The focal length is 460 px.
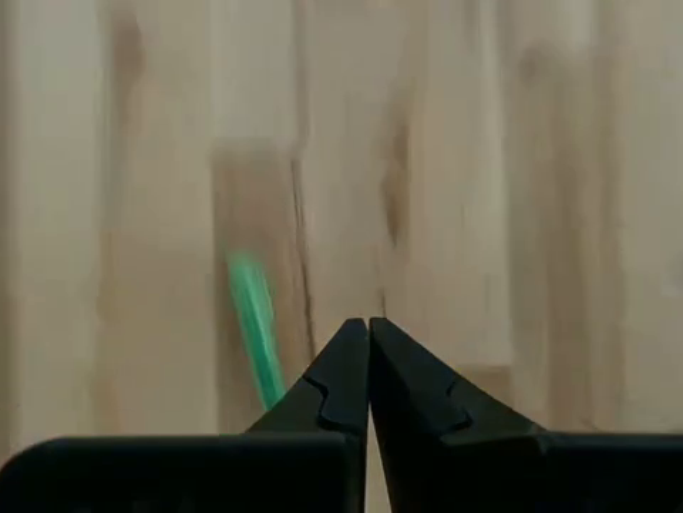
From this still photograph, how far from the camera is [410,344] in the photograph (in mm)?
89

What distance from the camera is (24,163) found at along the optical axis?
20.0 centimetres

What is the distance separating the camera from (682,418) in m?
0.21

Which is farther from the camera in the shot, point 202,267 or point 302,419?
point 202,267

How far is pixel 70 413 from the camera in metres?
0.20

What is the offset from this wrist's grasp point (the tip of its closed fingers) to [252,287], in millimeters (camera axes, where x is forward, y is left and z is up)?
(92, 46, 5)

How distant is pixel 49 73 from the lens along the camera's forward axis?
0.663ft

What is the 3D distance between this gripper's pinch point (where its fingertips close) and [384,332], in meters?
0.01

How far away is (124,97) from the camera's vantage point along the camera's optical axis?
0.668 feet

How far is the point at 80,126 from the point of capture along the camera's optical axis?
202 mm

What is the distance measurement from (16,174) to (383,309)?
0.570ft

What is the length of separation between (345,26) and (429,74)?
0.04 meters

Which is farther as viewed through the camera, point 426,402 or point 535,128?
point 535,128

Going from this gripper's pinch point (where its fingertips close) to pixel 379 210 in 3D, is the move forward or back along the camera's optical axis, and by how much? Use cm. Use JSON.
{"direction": "forward", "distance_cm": 9.8}

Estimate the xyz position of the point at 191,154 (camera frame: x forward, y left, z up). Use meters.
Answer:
(0.204, 0.067, 0.045)

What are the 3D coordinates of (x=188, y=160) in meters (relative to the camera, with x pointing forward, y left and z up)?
(0.204, 0.068, 0.043)

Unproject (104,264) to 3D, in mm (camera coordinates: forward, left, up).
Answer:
(199, 105, -3)

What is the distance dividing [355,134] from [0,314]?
0.575 ft

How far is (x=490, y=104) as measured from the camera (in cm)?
21.2

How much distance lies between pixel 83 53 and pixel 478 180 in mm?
187

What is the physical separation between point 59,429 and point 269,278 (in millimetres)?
112

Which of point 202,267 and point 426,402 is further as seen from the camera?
point 202,267

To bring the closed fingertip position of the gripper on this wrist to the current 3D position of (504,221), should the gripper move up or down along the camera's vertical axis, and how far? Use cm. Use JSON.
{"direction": "up", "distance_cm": 3.4}

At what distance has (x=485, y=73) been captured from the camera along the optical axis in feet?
0.70

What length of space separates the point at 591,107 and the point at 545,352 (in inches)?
4.48
